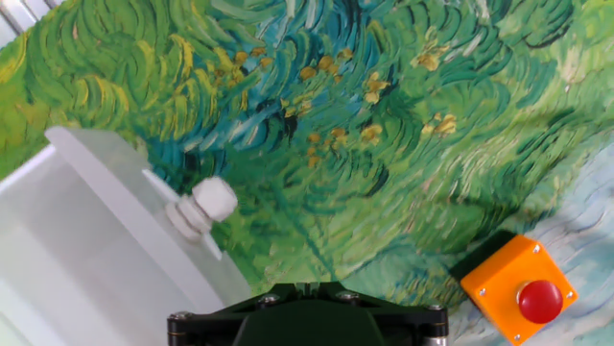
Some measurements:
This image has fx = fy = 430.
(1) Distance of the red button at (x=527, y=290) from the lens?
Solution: Approximately 38.3 centimetres.
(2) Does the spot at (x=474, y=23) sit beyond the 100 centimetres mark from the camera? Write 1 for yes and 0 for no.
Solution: 0
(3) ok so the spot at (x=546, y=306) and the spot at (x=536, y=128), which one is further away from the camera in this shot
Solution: The spot at (x=536, y=128).
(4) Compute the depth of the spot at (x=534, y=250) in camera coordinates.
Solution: Approximately 40.4 centimetres.
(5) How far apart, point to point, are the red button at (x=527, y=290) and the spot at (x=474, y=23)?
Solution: Approximately 26.1 centimetres.
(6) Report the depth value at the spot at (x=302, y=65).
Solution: Approximately 42.7 centimetres.
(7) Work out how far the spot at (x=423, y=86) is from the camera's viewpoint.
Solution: Approximately 43.9 centimetres.
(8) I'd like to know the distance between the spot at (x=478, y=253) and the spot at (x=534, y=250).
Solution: Approximately 6.5 centimetres.
